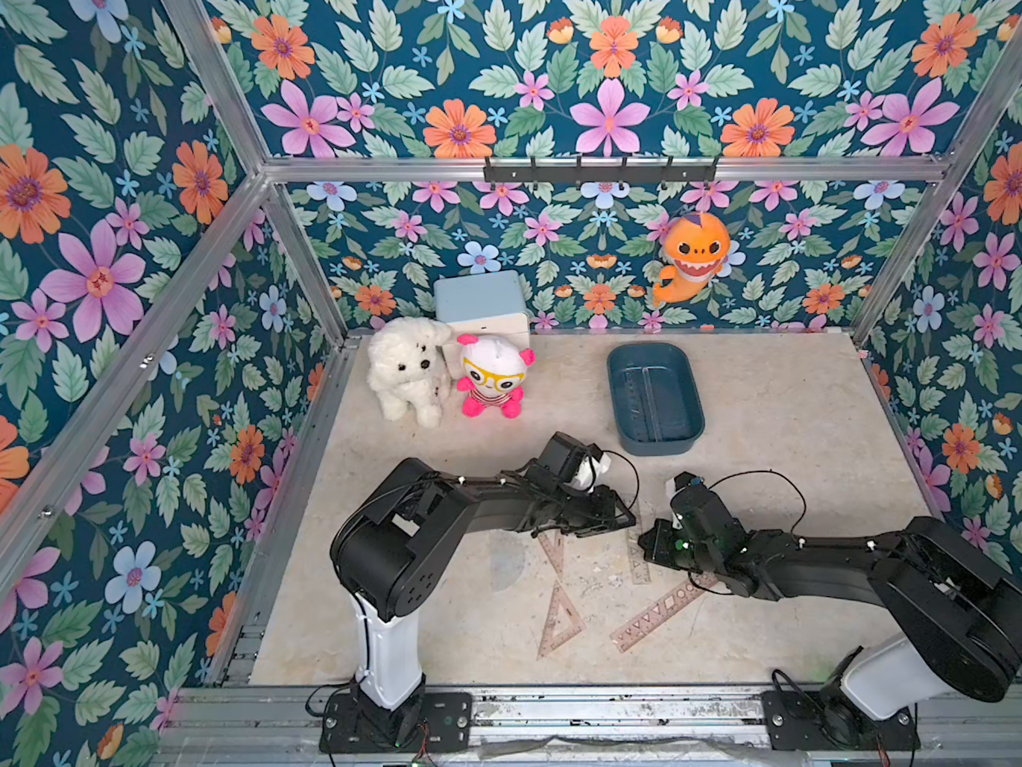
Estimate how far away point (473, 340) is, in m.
0.974
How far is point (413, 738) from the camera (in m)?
0.732
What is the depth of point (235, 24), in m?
0.793
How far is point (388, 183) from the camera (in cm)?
99.2
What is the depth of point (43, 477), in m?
0.554
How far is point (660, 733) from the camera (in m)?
0.745
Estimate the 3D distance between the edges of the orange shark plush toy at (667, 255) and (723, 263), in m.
0.105
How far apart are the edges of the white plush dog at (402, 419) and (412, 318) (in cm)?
21.8
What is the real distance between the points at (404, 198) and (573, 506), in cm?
64.0
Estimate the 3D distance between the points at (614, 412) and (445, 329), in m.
0.349
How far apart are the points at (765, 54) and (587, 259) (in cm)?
46.6
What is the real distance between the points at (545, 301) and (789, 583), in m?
0.776
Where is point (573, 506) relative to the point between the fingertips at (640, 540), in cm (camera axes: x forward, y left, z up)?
-9.1, 11.3, 7.7
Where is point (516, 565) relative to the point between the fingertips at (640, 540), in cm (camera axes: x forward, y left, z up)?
-1.9, 20.6, -3.5
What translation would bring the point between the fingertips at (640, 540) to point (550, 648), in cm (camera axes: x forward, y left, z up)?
-9.9, 14.8, -13.3
